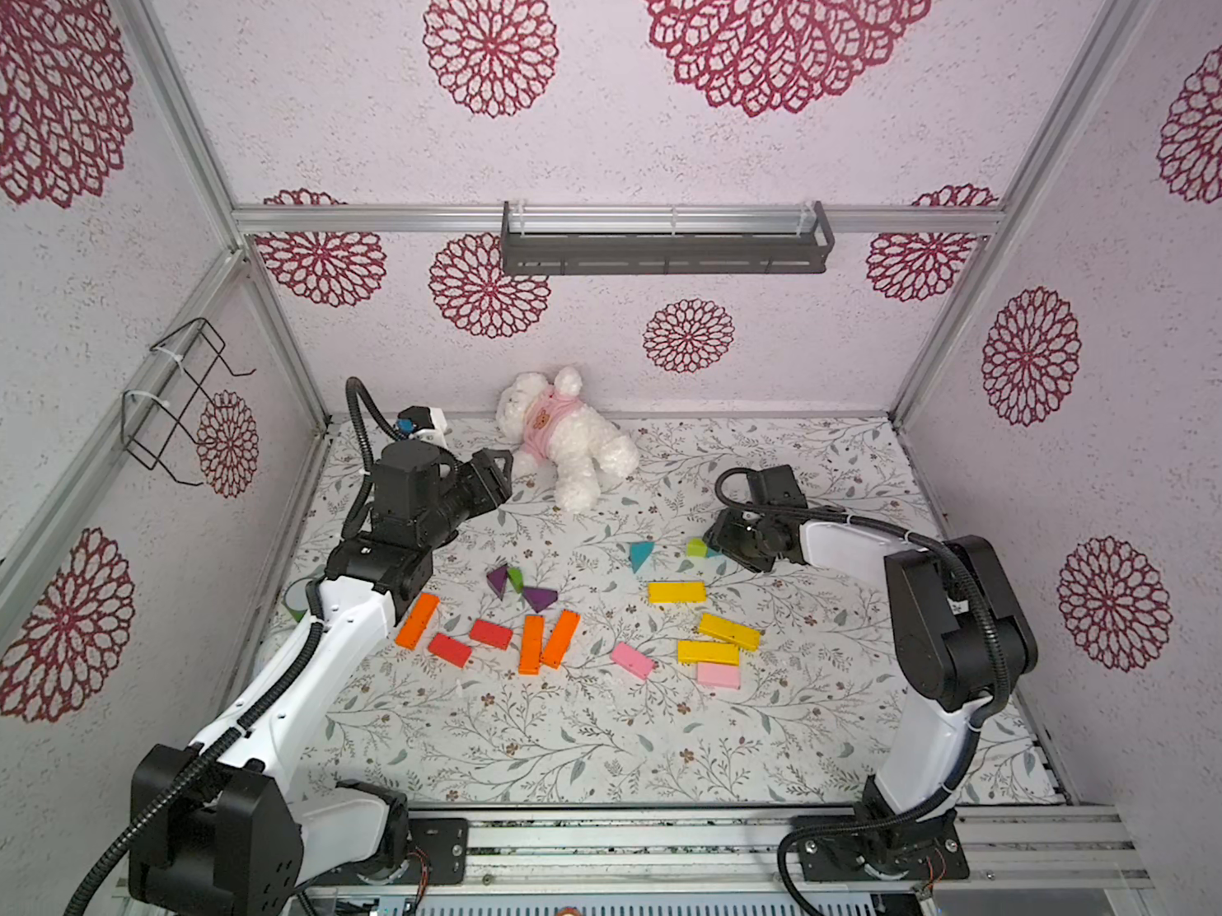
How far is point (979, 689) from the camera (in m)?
0.526
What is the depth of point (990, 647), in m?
0.461
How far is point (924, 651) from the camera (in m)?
0.526
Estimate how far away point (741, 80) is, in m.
0.818
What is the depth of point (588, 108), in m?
0.840
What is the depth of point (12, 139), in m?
0.600
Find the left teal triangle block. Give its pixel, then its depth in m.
(640, 550), 1.031 m
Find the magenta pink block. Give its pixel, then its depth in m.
(626, 656), 0.913 m
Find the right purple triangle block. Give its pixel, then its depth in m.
(538, 598), 0.972 m
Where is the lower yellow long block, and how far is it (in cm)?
(687, 651), 91.8 cm
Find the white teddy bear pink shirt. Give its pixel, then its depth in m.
(549, 422), 1.112 m
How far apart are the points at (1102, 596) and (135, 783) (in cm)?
106.0
